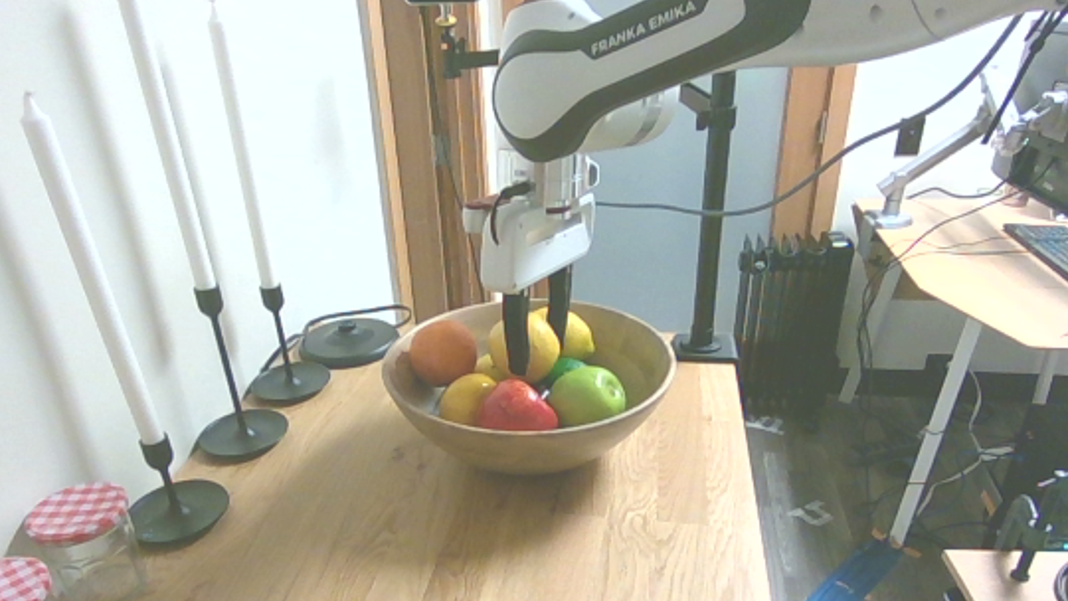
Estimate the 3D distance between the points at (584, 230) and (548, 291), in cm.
7.7
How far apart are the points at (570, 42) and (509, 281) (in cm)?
21.9
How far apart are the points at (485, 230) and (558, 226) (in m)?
0.111
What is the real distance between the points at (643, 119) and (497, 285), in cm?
19.3
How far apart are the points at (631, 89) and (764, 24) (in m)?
0.097
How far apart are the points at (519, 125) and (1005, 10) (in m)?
0.322
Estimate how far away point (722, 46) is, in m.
0.518
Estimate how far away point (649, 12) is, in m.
0.540
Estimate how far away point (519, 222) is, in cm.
72.3
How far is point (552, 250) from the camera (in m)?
0.799
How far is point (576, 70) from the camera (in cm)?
58.2
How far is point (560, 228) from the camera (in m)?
0.813
